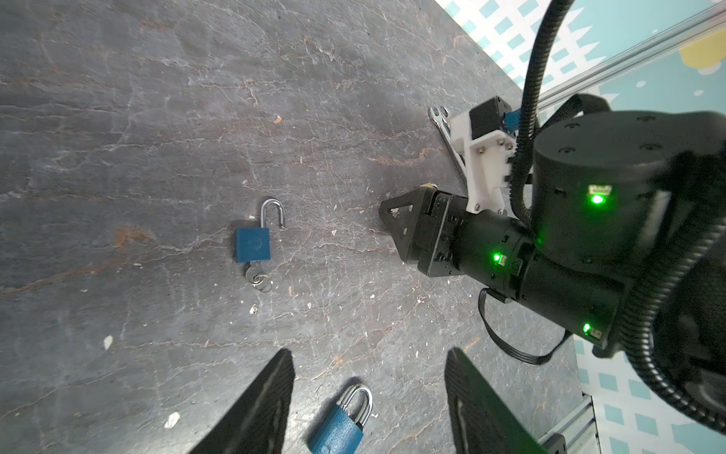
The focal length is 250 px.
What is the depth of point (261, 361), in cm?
19.5
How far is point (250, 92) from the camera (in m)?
0.225
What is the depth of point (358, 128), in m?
0.296
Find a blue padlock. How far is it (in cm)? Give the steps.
Location: (338, 437)
Endpoints: (329, 413), (363, 434)
Apparent size = √((363 - 329)² + (434 - 413)²) = 40 px
Physical size ≈ 3.5 cm
Depth = focal length × physical size / apparent size = 250 × 3.5 / 40 = 21.9 cm
